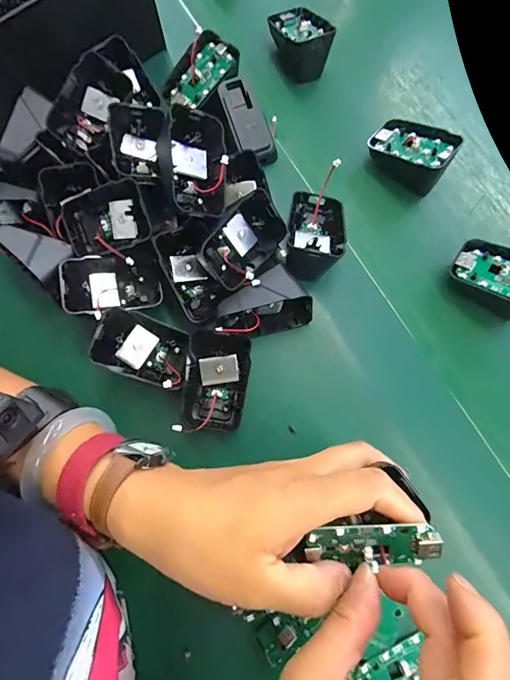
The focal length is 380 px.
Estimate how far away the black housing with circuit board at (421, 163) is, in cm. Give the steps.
Endpoints: (375, 131), (441, 176)
True span ≈ 7.0 cm
Span in pixels = √((441 - 375)² + (176 - 131)²) = 80 px
Distance from the camera = focal length × true span / span in pixels = 380 × 7.0 / 80 = 33.2 cm
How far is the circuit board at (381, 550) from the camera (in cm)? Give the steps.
Endpoints: (303, 549), (443, 544)
True span ≈ 6.8 cm
Span in pixels = √((443 - 303)² + (549 - 544)²) = 140 px
Distance from the camera = focal length × true span / span in pixels = 380 × 6.8 / 140 = 18.5 cm
